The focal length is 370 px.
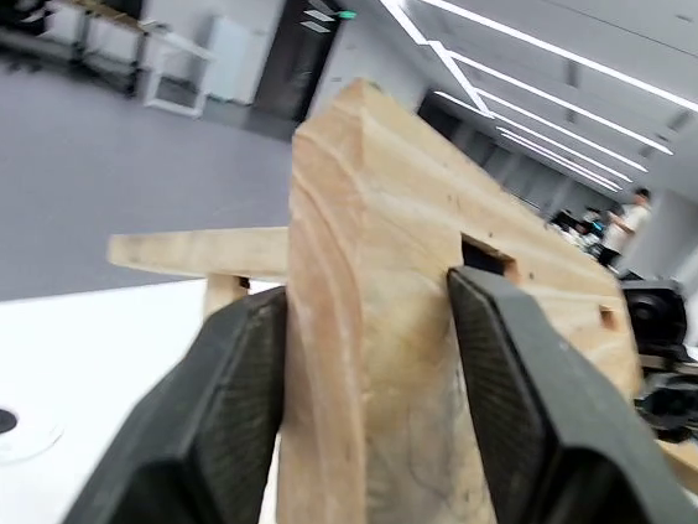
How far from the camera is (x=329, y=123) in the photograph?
0.315 feet

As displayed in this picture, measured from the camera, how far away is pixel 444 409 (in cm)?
8.8

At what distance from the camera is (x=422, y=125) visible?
0.358ft

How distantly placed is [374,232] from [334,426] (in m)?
0.042

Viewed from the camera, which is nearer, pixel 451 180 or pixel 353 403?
pixel 353 403

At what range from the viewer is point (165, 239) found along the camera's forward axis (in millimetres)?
170

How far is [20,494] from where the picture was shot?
0.233 m

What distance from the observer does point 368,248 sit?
8.1 cm

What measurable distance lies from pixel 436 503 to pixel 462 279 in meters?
0.052

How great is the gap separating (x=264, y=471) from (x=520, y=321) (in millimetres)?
56

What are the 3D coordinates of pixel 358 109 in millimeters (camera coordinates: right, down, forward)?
(2, -37, 92)

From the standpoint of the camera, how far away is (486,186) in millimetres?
126

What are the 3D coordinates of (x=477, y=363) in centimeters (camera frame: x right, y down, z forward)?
(2.6, 2.0, 7.4)

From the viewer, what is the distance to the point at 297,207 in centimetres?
9.5

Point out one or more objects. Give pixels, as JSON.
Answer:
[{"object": "wooden bar", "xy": [191, 253]}]

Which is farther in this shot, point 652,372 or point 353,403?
point 652,372

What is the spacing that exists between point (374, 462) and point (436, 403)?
2.2 centimetres

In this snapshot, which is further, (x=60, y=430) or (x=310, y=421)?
(x=60, y=430)
